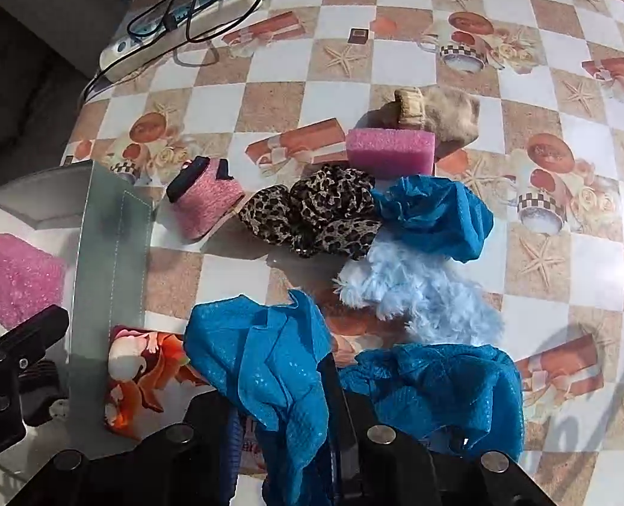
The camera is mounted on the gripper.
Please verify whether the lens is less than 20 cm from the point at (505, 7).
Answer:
No.
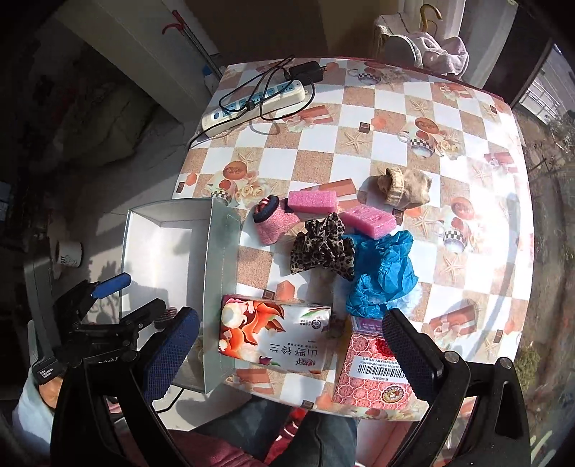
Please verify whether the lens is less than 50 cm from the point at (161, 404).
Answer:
No.
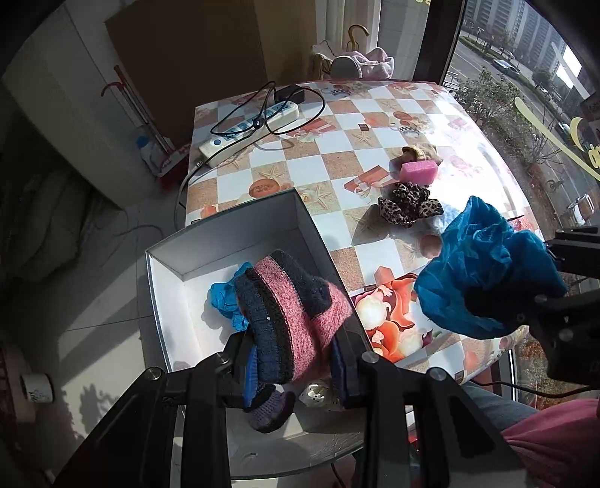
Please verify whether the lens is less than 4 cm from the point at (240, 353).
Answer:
No.
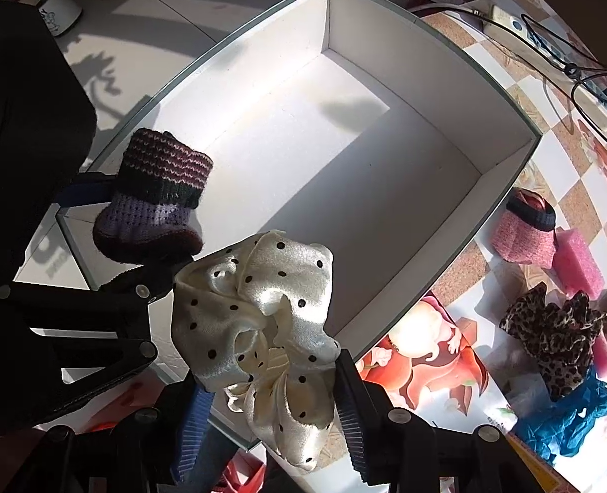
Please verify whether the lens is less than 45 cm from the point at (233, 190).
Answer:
Yes.
